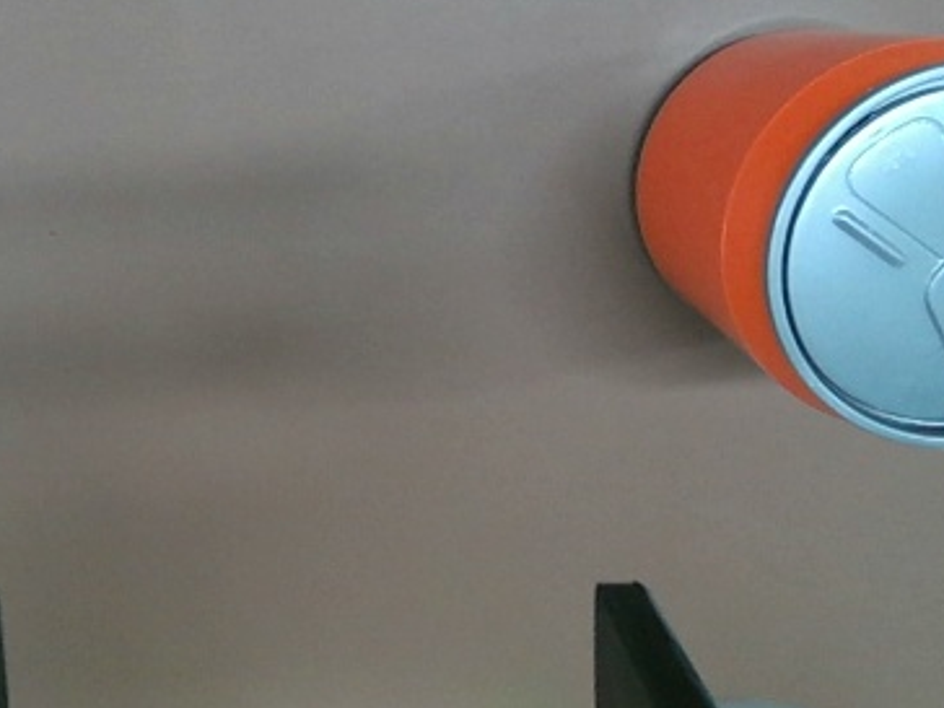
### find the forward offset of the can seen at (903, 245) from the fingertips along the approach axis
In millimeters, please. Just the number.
251

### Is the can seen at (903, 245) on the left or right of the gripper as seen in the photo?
right

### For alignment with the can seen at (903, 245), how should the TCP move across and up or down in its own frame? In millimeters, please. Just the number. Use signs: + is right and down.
[235, -26]

